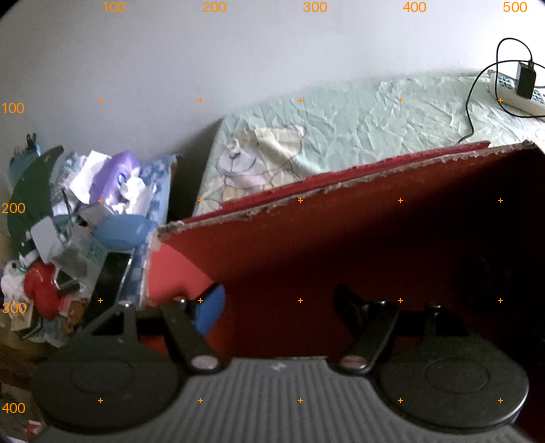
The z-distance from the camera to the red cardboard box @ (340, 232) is 173 mm.
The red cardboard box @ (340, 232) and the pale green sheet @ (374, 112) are 302 mm apart.
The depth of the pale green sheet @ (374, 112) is 374 mm.
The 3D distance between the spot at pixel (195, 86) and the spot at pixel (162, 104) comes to 89 mm.
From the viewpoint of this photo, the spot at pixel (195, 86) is 449 mm away.
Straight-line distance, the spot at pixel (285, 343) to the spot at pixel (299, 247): 93 mm.
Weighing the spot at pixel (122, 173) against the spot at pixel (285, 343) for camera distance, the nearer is the spot at pixel (285, 343).
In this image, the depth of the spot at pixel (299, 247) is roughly 184 mm.
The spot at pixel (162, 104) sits 473 mm from the camera.
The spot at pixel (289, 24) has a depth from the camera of 354 mm.
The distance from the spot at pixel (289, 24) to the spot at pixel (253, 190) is 324 mm.
